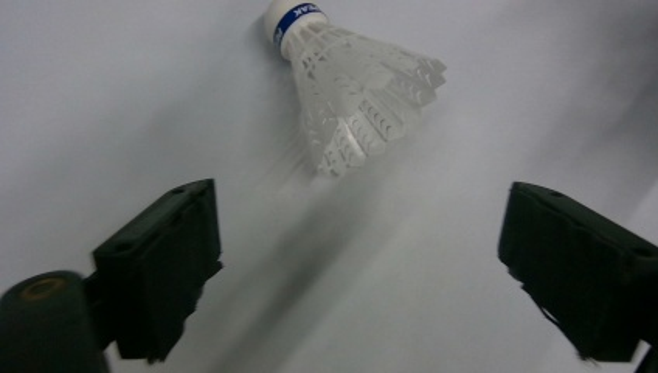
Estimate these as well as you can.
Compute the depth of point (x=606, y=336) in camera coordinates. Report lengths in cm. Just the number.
6.5
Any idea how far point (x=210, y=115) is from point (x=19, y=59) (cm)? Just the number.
8.1
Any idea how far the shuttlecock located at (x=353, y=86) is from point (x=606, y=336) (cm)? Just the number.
9.5
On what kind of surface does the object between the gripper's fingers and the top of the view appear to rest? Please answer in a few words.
A plain, pale surface
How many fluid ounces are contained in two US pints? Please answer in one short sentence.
Two US pints contain 32 US fluid ounces.
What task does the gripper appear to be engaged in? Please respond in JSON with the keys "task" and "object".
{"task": "approaching, possibly to pick up", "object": "shuttlecock"}
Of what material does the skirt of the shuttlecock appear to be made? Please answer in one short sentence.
The skirt appears to be made of translucent plastic.
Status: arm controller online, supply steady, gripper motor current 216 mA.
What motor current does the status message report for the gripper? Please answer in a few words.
216 mA
